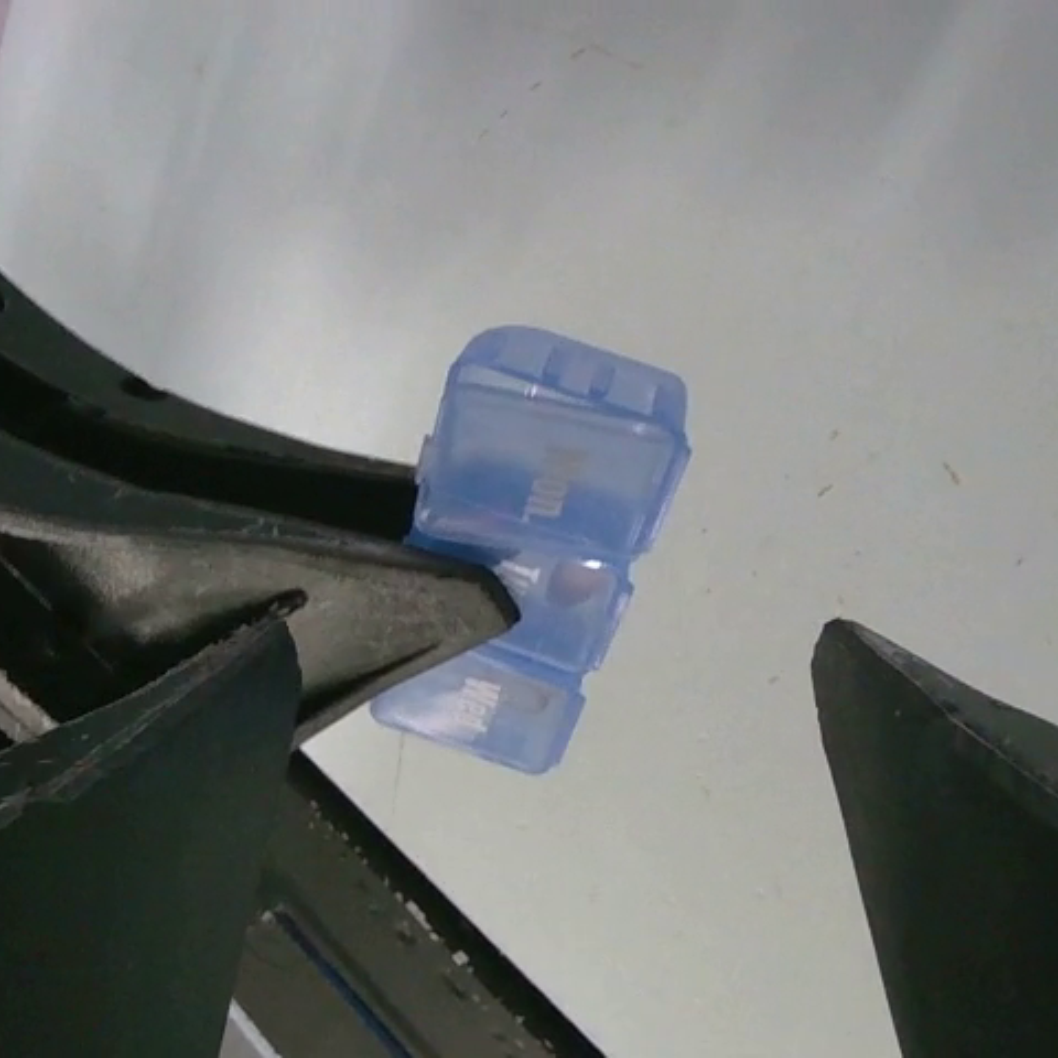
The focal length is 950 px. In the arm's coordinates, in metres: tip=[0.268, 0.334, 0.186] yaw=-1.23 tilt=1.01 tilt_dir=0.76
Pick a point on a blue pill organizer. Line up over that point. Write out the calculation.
Blue pill organizer: at (554, 452)
Going straight down, the gripper lands at: (620, 630)
Error right in the image ≈ -0.002 m
Error up in the image ≈ 0.030 m
Image right, in the arm's axes = (cos(yaw), sin(yaw)) = (cos(-1.23), sin(-1.23)) = (0.334, -0.942)
Image up, in the arm's axes = (-sin(yaw), cos(yaw)) = (0.942, 0.334)
Move = error right × image right + error up × image up = -0.002 × (0.334, -0.942) + 0.030 × (0.942, 0.334) = (0.028, 0.012) m
Target = tip + move = (0.268, 0.334) + (0.028, 0.012) = (0.296, 0.346) m
Length of the move = √(0.028² + 0.012²) = 0.030 m
Lined up already (within 0.02 m)? 0.030 ≥ 0.02, so no
